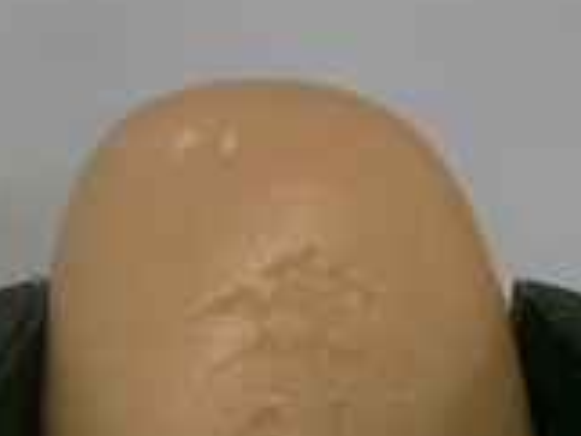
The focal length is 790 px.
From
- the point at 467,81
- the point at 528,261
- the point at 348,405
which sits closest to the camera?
the point at 348,405

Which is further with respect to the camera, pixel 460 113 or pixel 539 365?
pixel 460 113

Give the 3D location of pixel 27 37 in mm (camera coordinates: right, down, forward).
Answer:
(-64, -44, 189)

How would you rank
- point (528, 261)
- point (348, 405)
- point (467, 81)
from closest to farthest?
point (348, 405) < point (528, 261) < point (467, 81)

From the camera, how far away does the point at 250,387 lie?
76 millimetres

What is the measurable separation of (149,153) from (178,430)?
1.30 inches

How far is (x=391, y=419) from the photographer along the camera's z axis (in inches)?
3.03

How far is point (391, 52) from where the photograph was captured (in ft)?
0.660

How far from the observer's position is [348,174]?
3.51 inches

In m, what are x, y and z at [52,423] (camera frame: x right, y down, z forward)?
(-0.025, 0.022, 0.079)

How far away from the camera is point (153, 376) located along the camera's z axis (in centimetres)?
7.6

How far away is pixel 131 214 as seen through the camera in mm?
86

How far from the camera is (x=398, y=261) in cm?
8.5

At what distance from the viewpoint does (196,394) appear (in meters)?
0.075

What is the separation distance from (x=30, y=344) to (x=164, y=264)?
17 millimetres

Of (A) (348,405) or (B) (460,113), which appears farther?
(B) (460,113)

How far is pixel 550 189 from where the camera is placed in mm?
188

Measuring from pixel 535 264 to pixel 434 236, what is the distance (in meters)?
0.096

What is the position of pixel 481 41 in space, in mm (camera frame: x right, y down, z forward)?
(47, -44, 207)

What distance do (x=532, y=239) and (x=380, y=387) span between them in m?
0.112

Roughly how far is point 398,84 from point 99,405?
0.454 ft

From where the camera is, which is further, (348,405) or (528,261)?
(528,261)

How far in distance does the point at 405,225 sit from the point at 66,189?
0.337ft
